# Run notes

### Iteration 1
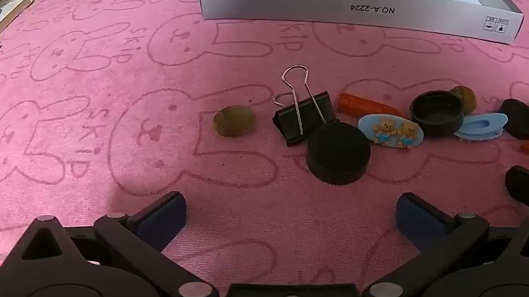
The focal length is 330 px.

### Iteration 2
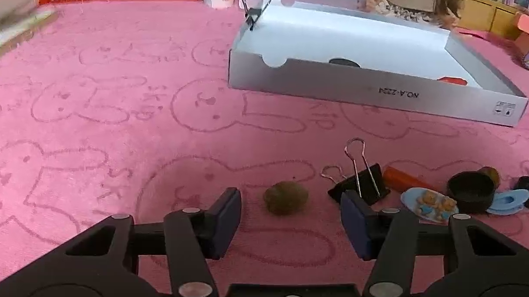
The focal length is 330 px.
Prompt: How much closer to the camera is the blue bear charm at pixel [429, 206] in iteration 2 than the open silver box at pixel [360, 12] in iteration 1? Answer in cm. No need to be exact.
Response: 9

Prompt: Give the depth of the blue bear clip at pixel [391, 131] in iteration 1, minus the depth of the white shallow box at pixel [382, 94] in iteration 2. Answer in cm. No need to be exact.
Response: -10

